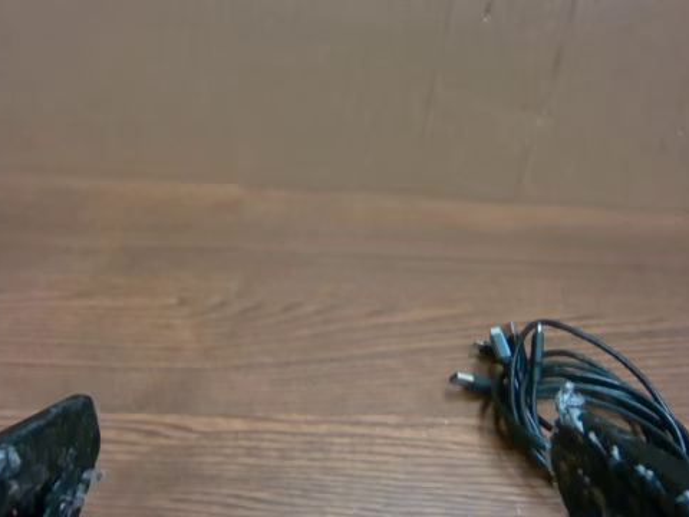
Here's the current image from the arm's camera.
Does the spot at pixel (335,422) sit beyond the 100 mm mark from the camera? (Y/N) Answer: Y
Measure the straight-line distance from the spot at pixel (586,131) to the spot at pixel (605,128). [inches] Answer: 1.0
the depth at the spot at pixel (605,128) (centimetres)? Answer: 61.7
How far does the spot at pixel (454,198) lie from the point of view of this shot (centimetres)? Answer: 63.8
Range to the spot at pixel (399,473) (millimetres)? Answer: 275
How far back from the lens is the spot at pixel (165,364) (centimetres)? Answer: 32.8
